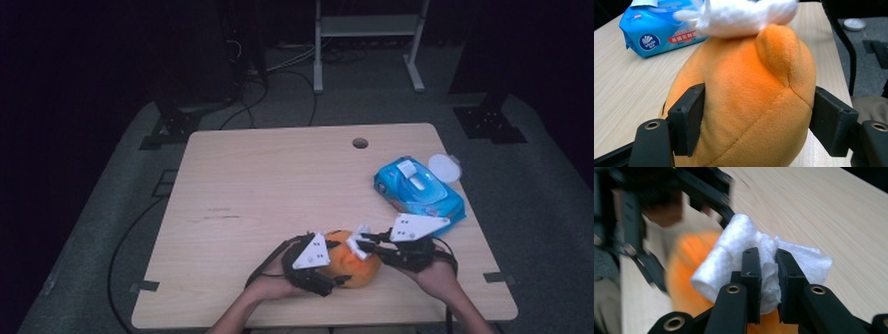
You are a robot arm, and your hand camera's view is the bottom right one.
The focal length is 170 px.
Would you say pixel (685,186) sits under 6 centimetres away from the camera? Write 1 for yes and 0 for no.
0
What's the depth of pixel (691,224) in this frame?
Around 30.3 centimetres
distance from camera to pixel (840,271)?
Around 25.1 centimetres
Which is at a greater distance from the camera, pixel (856,287) or pixel (749,211)?
Pixel (749,211)
